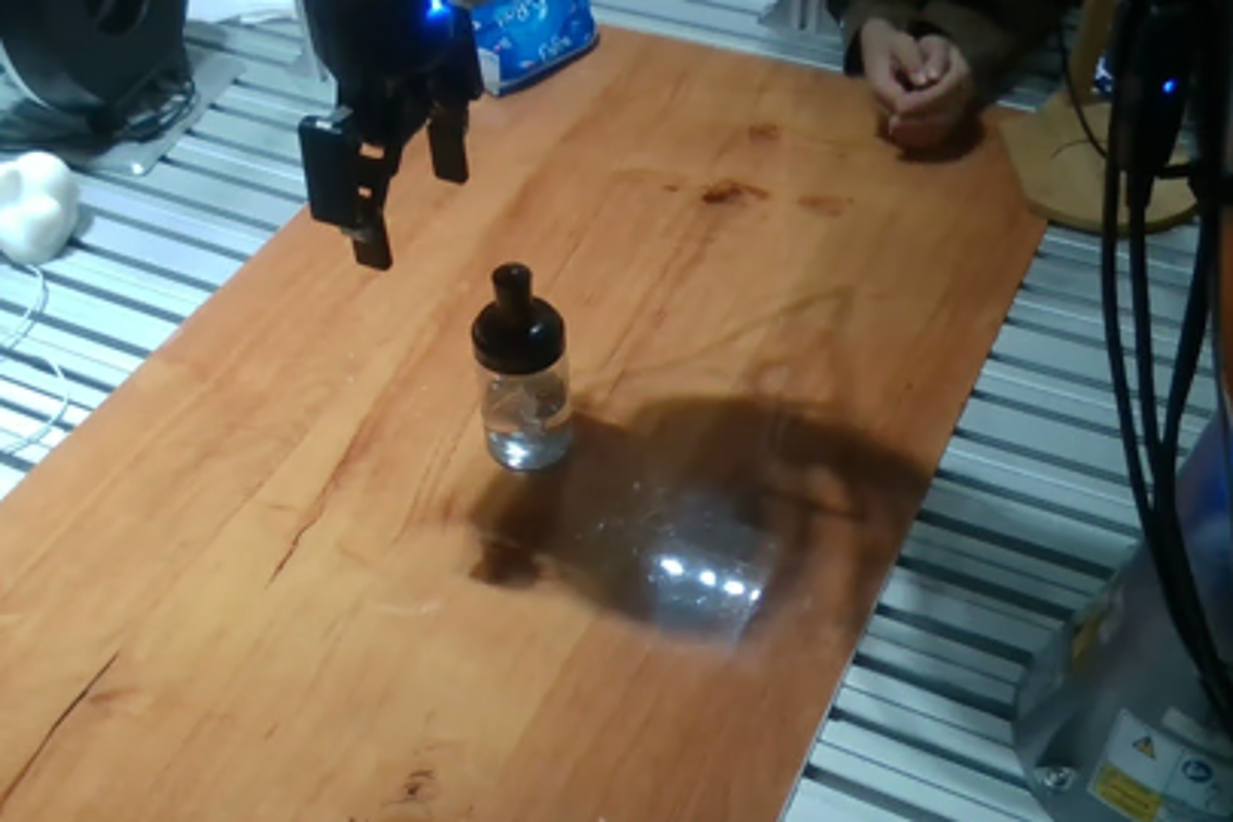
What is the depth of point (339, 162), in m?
0.73
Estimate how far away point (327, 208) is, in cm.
75.9
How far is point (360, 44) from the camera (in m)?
0.71
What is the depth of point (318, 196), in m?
0.76
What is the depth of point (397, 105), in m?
0.76
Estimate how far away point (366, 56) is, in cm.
71.9
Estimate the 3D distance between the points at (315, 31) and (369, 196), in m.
0.09
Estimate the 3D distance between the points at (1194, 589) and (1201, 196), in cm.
22.3
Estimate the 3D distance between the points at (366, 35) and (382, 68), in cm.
2.0
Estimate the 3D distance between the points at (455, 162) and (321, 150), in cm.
13.5
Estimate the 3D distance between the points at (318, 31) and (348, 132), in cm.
5.3
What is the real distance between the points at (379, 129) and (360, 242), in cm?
6.6
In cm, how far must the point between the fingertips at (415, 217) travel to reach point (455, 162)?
4.5
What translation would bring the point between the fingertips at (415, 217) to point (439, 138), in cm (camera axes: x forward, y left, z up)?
0.5, -1.4, 4.9
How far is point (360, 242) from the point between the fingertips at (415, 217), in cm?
6.1
